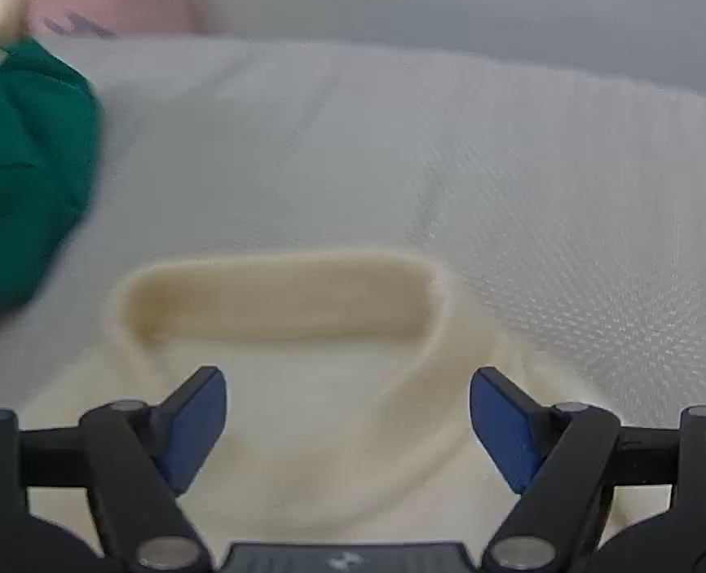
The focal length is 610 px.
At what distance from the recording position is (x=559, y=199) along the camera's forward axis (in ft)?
1.165

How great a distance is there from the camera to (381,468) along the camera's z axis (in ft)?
0.780

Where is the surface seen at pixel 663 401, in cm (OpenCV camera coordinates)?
(14.2, 5.5, 25.0)

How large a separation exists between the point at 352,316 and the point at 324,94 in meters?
0.255

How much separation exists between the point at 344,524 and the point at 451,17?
1.398m

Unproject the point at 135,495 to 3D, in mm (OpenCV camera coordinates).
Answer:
(-27, 27, 69)

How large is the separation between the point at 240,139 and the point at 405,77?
0.149 meters

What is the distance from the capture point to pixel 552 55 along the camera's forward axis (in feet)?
4.374

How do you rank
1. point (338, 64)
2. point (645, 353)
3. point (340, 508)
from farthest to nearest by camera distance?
point (338, 64), point (645, 353), point (340, 508)

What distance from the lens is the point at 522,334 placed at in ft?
0.946

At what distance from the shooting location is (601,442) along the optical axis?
0.278 ft

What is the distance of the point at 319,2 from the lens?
1487 millimetres

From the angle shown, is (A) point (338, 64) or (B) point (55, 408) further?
(A) point (338, 64)

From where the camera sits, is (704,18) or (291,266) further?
(704,18)

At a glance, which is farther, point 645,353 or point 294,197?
point 294,197

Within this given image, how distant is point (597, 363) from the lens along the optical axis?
27.1 cm

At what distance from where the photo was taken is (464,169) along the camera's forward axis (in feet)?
1.268

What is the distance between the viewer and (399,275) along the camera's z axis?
287 millimetres

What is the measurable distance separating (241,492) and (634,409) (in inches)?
6.84

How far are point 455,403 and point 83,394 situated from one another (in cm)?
18.3

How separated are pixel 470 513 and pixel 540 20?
1.343m

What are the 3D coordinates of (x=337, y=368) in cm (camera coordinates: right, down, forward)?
(-0.7, 3.9, 28.3)

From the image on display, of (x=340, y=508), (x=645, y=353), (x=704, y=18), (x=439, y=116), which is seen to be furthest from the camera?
(x=704, y=18)
